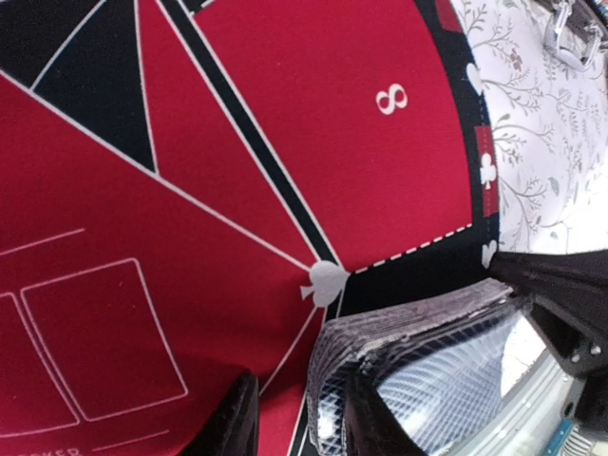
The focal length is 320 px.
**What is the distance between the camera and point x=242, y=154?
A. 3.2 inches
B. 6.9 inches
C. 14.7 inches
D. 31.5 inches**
A.

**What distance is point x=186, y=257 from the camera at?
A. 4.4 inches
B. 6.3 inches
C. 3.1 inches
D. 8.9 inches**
C.

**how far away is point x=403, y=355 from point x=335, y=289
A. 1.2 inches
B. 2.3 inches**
A.

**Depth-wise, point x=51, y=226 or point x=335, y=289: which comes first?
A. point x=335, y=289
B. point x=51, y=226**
B.

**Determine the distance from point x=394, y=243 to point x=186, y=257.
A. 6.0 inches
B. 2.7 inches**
B.

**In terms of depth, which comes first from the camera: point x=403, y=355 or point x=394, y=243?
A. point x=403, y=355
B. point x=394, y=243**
A.

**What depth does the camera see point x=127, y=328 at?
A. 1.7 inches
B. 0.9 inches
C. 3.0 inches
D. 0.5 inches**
C.

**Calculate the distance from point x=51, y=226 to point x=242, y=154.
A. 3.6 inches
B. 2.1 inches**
B.

